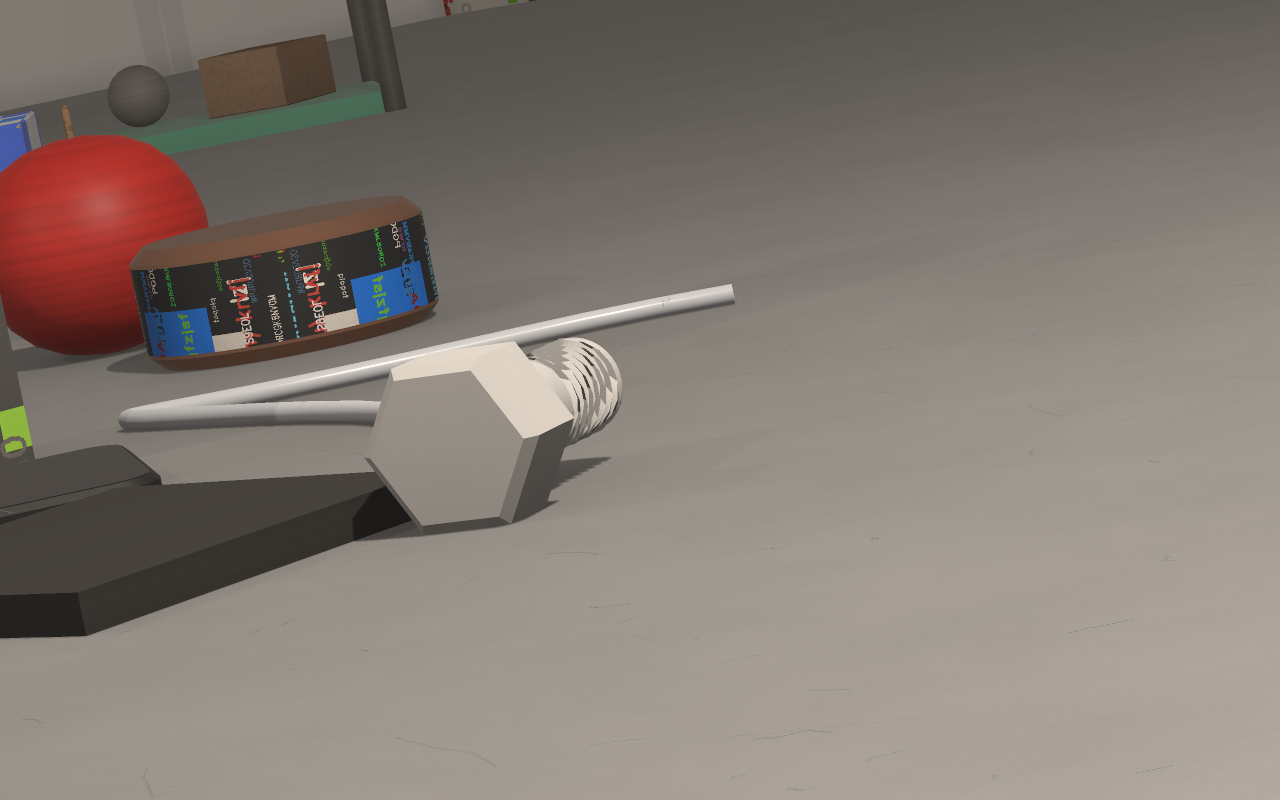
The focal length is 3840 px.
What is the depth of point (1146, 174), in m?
1.126
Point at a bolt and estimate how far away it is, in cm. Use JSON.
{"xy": [487, 428], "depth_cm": 69.4}
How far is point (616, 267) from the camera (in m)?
1.148
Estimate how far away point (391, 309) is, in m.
1.077
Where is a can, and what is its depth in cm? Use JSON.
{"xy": [284, 283], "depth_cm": 106.2}
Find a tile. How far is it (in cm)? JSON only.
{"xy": [173, 545], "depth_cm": 69.7}
